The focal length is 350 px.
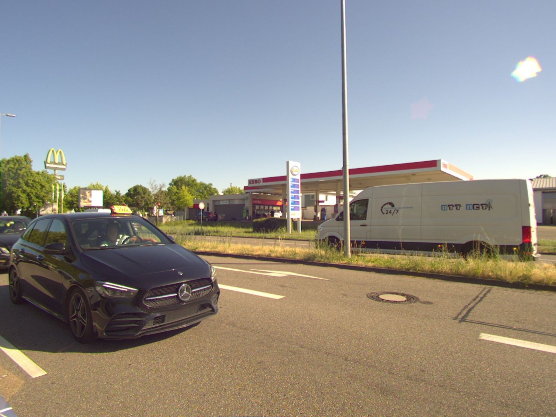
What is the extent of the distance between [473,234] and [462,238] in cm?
29

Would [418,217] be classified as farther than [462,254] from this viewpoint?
Yes

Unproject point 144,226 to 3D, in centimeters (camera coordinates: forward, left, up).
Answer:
(562, 223, -29)

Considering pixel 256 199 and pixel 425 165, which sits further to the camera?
pixel 256 199

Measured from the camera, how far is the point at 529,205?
9470 millimetres

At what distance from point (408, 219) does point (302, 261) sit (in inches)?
147

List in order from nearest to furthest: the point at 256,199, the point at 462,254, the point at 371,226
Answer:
1. the point at 462,254
2. the point at 371,226
3. the point at 256,199

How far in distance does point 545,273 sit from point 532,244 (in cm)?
259

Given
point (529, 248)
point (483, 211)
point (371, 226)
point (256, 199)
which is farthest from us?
point (256, 199)

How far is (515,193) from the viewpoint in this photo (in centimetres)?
969

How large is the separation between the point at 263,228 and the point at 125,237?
1059 inches

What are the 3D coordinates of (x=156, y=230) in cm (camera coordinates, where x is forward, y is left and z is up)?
(551, 199, -36)

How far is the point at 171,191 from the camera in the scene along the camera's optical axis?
76.4 m

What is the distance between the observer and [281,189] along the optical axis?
50.7 meters

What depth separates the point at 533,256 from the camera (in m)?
9.34

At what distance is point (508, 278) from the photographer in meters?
7.31

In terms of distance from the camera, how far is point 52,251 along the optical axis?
422 centimetres

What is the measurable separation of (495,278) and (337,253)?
3.83 meters

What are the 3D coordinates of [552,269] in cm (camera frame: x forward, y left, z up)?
(755, -557, -121)

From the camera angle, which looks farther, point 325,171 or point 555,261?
point 325,171

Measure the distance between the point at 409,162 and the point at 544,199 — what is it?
25.3 m

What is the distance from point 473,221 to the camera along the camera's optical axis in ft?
33.2

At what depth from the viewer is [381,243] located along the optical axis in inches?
457
